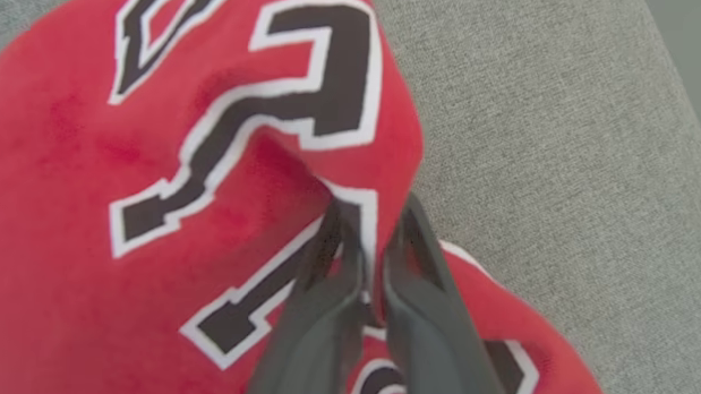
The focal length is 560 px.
Input: is pixel (545,13) further away than 46 centimeters from cam
(1) No
(2) Yes
Output: (1)
Input: So how far is pixel (680,266) from pixel (545,13)?
(1) 10.3 centimeters
(2) 27.0 centimeters
(3) 43.6 centimeters
(4) 16.7 centimeters
Output: (1)
Input: Quick one: depth of pixel (610,289)?
(1) 27.2 centimeters
(2) 18.6 centimeters
Output: (2)
Input: Does pixel (502,51) fall at a range of less than 10 centimeters from the camera?
(1) No
(2) Yes
Output: (1)
Input: Tell me the distance from the camera to pixel (604,106).
(1) 11.3 centimeters
(2) 33.3 centimeters
(3) 19.4 centimeters
(4) 6.6 centimeters
Output: (3)
